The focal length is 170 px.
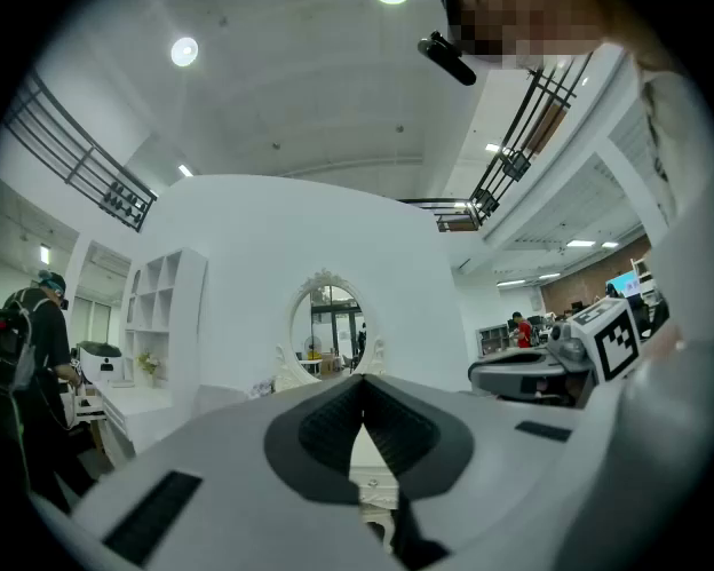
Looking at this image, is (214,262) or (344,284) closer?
(344,284)

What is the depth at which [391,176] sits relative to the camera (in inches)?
183.70

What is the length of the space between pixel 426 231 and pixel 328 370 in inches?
44.25

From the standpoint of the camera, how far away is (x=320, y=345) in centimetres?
98.4

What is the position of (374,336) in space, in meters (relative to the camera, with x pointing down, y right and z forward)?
(0.284, 0.097, 0.921)

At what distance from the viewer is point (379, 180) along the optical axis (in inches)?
187.57

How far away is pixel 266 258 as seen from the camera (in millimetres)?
1173

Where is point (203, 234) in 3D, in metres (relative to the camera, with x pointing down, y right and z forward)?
(-0.506, -1.490, 1.318)

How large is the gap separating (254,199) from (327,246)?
0.962 meters

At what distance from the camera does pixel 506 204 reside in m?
2.112

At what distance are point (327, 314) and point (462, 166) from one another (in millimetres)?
5121

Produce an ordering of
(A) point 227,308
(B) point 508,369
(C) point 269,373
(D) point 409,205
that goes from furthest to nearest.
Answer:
(D) point 409,205 > (A) point 227,308 > (C) point 269,373 > (B) point 508,369

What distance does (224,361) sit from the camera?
3.138ft

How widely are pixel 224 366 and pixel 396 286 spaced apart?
127.1cm

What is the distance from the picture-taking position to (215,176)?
1628 millimetres

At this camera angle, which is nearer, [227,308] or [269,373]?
[269,373]

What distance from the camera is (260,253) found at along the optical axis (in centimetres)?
118.9

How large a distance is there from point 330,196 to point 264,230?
0.594m

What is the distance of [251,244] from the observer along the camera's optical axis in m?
1.225

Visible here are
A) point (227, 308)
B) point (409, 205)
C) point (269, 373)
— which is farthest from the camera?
point (409, 205)

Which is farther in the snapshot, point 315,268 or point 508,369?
point 315,268

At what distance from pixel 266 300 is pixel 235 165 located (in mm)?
4841

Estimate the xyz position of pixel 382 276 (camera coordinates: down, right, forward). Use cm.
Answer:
(-5.7, 16.0, 106.5)
